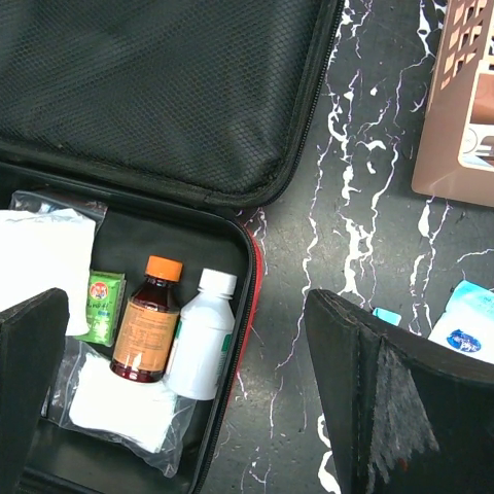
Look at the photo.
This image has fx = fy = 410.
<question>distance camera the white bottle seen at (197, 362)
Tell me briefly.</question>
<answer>I'd say 31.2 cm.</answer>
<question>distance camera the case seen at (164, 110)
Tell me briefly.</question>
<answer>I'd say 27.1 cm.</answer>
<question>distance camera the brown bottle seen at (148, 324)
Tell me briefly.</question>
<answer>I'd say 31.9 cm.</answer>
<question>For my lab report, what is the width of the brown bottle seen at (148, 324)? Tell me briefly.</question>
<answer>Probably around 4.2 cm.</answer>
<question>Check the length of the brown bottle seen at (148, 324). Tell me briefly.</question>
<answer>Estimated 9.9 cm.</answer>
